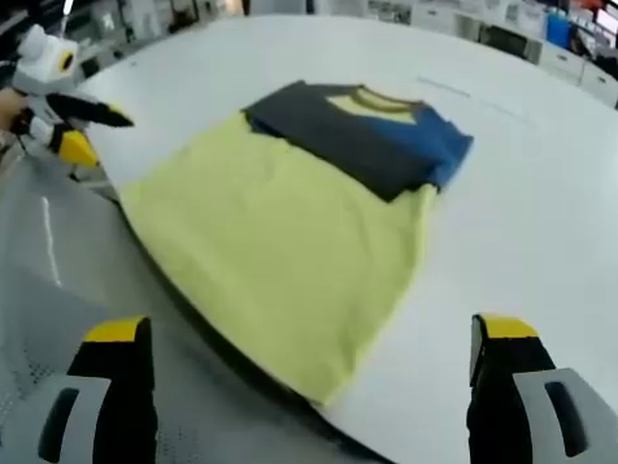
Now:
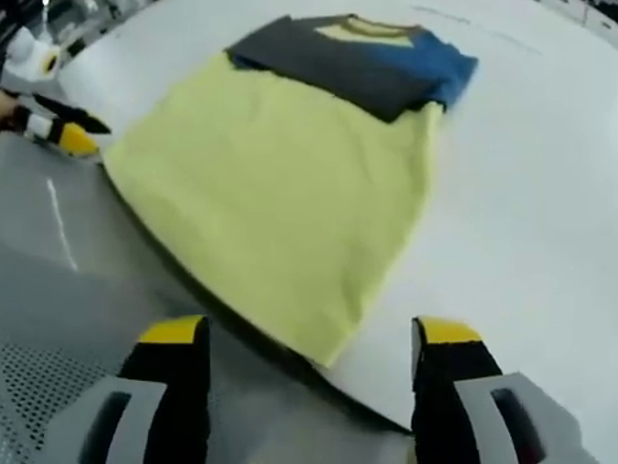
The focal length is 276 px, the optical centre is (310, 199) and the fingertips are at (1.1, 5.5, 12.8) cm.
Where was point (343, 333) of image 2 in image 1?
[340, 381]
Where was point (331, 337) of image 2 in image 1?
[329, 383]
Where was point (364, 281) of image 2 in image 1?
[358, 339]
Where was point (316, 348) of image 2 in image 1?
[315, 391]
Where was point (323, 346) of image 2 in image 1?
[322, 390]
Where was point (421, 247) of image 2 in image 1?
[408, 313]
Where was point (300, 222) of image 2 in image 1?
[306, 286]
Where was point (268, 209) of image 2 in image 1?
[277, 271]
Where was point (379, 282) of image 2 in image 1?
[372, 340]
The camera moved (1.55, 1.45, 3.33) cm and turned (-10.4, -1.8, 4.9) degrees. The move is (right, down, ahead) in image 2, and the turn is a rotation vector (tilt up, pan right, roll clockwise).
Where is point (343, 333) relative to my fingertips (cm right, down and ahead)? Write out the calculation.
In image 1: (340, 381)
Lens distortion: too large to triangulate
Depth by eye: about 14.5 cm
Right of the camera: about 1.9 cm
Down from the camera: about 7.7 cm
Offset = (right, down, depth) - fingertips = (1.9, 7.7, 14.5) - (1.1, 5.5, 12.8) = (0.8, 2.2, 1.7) cm
Would closing now pinch that exact spot? no
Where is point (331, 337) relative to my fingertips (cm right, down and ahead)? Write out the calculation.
In image 1: (329, 383)
Lens distortion: too large to triangulate
Depth by eye: about 14.5 cm
Right of the camera: about 1.2 cm
Down from the camera: about 7.9 cm
Offset = (right, down, depth) - fingertips = (1.2, 7.9, 14.5) - (1.1, 5.5, 12.8) = (0.1, 2.4, 1.7) cm
Would closing now pinch that exact spot? no
